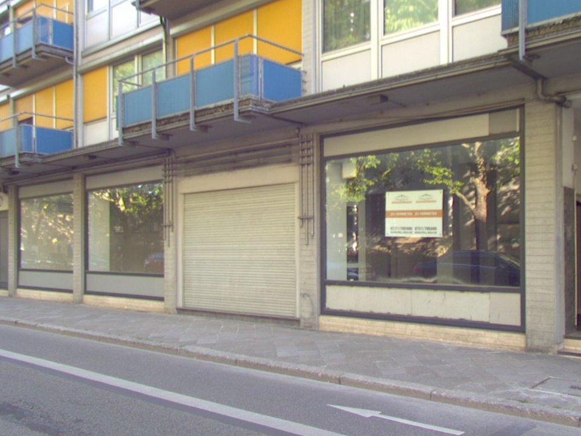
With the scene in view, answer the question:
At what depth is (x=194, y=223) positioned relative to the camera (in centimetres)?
1274

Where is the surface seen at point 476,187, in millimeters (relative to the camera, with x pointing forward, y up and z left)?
(15054, 738, -4689)

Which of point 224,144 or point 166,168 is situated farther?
point 166,168

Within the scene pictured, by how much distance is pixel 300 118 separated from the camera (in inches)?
402

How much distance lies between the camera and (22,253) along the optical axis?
728 inches

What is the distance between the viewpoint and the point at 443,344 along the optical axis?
8732 millimetres

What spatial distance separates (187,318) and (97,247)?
189 inches

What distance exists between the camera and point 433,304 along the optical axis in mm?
8985

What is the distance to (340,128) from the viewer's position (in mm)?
10136

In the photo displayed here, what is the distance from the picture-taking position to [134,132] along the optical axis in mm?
11815

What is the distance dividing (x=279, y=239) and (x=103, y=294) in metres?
6.17

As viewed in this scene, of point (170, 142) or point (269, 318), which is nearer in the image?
point (269, 318)

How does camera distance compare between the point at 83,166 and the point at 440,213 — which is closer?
the point at 440,213

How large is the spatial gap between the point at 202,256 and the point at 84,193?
5.05 m

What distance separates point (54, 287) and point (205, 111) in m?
8.97

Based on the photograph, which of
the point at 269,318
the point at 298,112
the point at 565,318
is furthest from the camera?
the point at 269,318

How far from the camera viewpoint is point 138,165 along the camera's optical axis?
558 inches

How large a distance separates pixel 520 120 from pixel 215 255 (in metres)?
6.55

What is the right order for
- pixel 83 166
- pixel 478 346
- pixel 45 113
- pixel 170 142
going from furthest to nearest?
pixel 45 113
pixel 83 166
pixel 170 142
pixel 478 346

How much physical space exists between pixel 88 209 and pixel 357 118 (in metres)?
8.88

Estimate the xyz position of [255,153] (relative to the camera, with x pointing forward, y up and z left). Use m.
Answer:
(11.55, 1.21, 0.67)

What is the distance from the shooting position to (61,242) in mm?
19456

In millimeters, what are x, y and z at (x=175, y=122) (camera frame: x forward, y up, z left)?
(10965, 1686, 2106)
